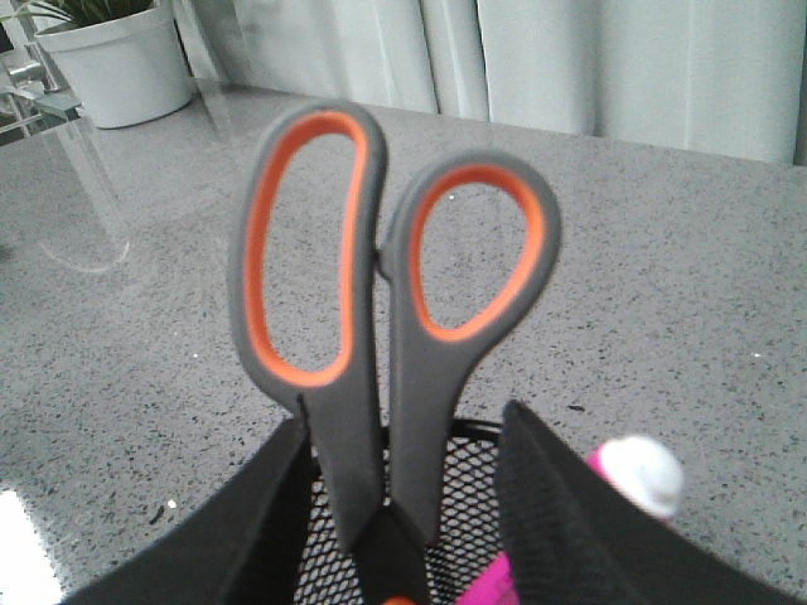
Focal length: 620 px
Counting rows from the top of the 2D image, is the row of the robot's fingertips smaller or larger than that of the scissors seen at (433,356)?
Larger
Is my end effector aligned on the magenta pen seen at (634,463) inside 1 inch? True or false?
False
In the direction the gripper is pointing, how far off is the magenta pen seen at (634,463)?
0.7 inches
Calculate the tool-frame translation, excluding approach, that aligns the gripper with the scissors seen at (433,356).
Right: 0.1 inches and up: 0.9 inches
